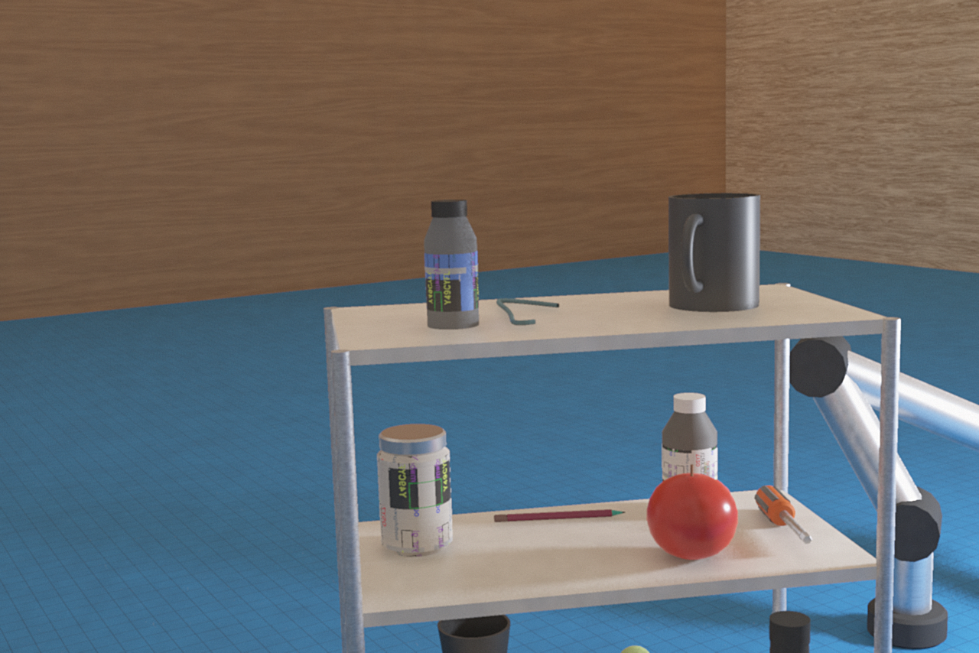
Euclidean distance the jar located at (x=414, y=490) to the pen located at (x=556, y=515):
0.169 m.
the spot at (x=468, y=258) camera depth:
0.990 m.
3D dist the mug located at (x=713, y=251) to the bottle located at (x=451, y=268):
0.230 m.
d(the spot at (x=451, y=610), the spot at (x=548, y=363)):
2.084 m.
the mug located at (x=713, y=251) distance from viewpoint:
1.033 m.
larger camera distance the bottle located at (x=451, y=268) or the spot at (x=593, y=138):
The spot at (x=593, y=138).
